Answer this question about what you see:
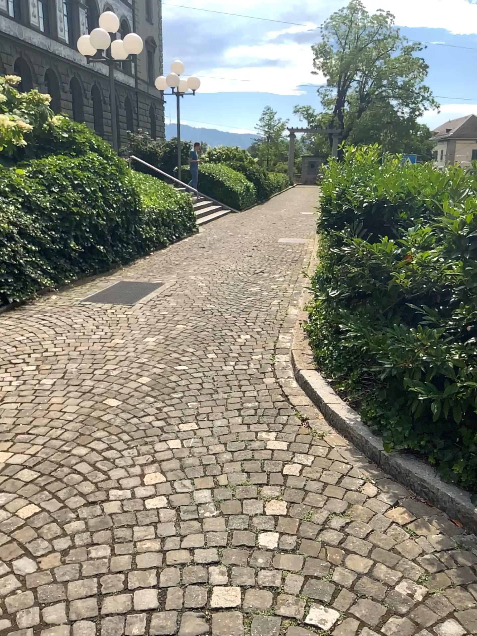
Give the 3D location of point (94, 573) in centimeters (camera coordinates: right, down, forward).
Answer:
(-52, 96, 194)

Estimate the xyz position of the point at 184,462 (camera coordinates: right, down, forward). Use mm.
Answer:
(-279, 787, 2754)

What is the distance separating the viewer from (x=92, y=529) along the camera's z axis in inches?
86.3

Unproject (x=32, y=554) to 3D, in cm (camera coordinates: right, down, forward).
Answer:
(-79, 93, 203)

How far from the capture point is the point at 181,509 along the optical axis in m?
2.34

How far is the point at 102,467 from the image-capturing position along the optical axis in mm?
2684

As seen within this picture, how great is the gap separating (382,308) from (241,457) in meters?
1.28

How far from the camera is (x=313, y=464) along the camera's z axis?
270 cm

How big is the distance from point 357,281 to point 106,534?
229cm

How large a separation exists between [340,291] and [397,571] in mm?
2176

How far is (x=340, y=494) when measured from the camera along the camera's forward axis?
2426 millimetres

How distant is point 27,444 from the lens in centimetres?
289

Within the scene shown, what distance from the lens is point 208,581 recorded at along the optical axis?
1896mm

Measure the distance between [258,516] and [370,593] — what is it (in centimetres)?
58

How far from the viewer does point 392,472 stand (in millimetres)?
2588

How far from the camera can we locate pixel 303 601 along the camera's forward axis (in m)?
1.81

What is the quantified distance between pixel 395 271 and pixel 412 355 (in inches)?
21.5
